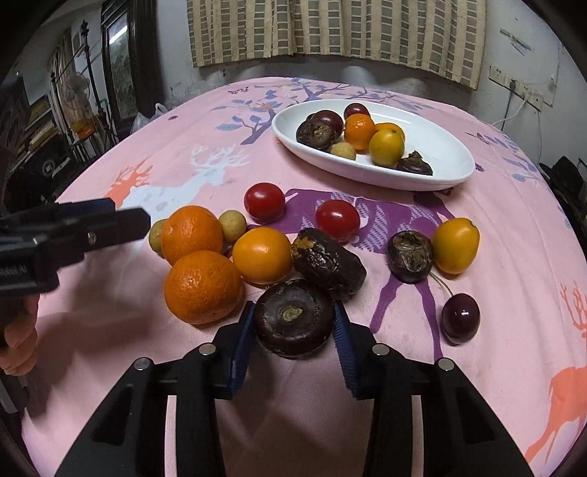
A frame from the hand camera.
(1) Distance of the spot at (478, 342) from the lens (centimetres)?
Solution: 10 cm.
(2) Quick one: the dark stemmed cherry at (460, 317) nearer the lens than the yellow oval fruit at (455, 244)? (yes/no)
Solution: Yes.
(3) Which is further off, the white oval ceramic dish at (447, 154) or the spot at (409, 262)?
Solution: The white oval ceramic dish at (447, 154).
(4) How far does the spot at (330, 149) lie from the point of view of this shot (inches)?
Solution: 9 in.
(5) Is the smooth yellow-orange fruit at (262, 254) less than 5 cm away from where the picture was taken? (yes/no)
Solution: No.
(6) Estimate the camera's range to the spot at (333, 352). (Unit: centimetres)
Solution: 11 cm.
